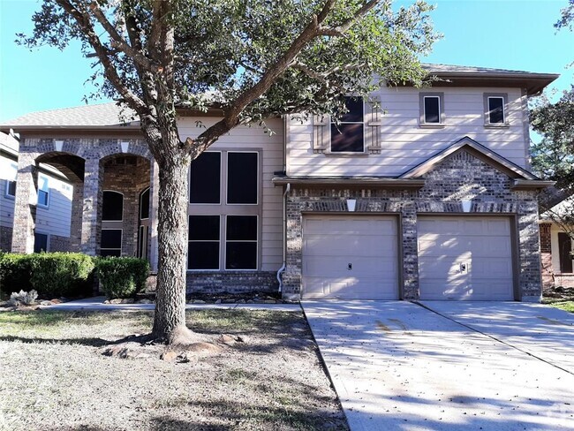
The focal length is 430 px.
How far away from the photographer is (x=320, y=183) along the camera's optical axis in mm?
11141

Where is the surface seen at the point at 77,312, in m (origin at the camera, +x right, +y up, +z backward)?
(-4.47, -2.06, -9.15)

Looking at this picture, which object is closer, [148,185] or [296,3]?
[296,3]

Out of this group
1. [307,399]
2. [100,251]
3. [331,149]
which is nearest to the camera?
[307,399]

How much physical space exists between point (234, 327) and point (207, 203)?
5.68 meters

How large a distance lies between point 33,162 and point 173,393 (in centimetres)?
1206

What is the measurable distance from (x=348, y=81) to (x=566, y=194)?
9.34 m

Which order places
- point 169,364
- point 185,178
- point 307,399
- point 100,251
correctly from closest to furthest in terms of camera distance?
point 307,399, point 169,364, point 185,178, point 100,251

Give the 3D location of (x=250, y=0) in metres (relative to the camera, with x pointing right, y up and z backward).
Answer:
(-0.59, 3.47, -6.93)

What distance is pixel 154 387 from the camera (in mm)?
4348

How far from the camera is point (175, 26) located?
6.86m

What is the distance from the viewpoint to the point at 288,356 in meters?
5.69

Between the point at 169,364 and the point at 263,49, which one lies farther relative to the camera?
the point at 263,49

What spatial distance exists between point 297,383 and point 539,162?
1667 cm

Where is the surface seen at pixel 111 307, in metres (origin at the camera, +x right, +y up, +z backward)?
(-4.05, -2.13, -9.92)

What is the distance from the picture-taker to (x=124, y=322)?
797 centimetres

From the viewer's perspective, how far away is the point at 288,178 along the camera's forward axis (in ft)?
36.4

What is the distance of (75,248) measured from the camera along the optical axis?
50.1ft

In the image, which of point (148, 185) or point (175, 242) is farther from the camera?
point (148, 185)

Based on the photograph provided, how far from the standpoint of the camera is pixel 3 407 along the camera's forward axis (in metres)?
3.74

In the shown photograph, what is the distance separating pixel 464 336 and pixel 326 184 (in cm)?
532

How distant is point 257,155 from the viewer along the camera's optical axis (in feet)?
41.7

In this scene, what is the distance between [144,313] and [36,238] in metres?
12.1
